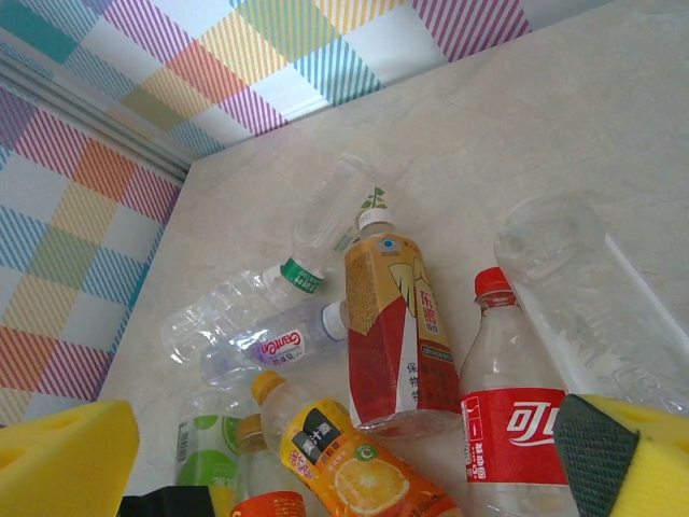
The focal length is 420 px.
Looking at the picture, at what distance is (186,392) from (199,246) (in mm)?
233

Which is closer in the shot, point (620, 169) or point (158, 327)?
point (620, 169)

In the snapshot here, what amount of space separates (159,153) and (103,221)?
0.545 feet

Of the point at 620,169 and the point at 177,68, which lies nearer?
the point at 620,169

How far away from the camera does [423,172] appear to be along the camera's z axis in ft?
1.34

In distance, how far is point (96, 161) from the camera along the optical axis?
758 millimetres

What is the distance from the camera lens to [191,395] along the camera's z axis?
20.27 inches

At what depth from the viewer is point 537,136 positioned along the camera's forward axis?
0.34 meters

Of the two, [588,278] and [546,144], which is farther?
[546,144]

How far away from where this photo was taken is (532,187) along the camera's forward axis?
32.7 centimetres

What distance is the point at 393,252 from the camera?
12.57 inches

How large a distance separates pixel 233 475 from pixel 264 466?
0.133 feet

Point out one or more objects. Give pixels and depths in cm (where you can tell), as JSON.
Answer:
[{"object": "orange juice bottle", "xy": [345, 464], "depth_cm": 27.2}, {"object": "crushed clear bottle", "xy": [581, 292]}, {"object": "red-labelled cola bottle", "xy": [517, 421], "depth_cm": 21.3}, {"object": "red-and-gold bottle", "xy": [393, 335], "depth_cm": 27.8}]

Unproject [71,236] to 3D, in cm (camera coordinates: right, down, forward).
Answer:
(-46.3, -4.1, 72.5)

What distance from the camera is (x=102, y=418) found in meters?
0.08

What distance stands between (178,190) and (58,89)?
26.2 cm

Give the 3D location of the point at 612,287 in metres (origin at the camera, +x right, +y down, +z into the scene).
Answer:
(0.127, 0.013, 0.195)

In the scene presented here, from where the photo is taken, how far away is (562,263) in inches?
8.39
